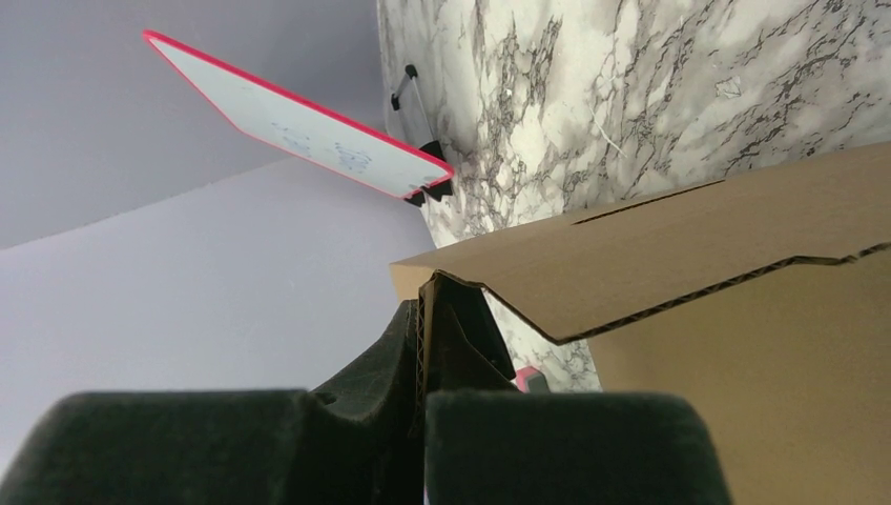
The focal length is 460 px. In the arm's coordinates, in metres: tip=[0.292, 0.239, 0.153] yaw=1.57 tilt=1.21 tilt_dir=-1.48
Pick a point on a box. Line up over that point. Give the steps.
Box: pixel (716, 281)
Spot straight below the gripper: (762, 198)
Offset right in the image ≈ 0.046 m (measured in the arm's xy plane; from this camera angle, the point appears left of the landing spot)
Offset up in the image ≈ 0.064 m (measured in the arm's xy plane; from this camera angle, the point appears below the landing spot)
Image right, in the arm's axes = (cos(yaw), sin(yaw)) = (cos(1.57), sin(1.57)) = (0.001, 1.000)
Image up, in the arm's axes = (-sin(yaw), cos(yaw)) = (-1.000, 0.001)
Move = offset right × image right + offset up × image up = 0.046 × (0.001, 1.000) + 0.064 × (-1.000, 0.001) = (-0.064, 0.046) m
New position = tip + move = (0.292, 0.239) + (-0.064, 0.046) = (0.228, 0.285) m
Distance to move = √((-0.064)² + 0.046²) = 0.079 m
Lined up before moving (within 0.02 m)? 0.079 ≥ 0.02, so no
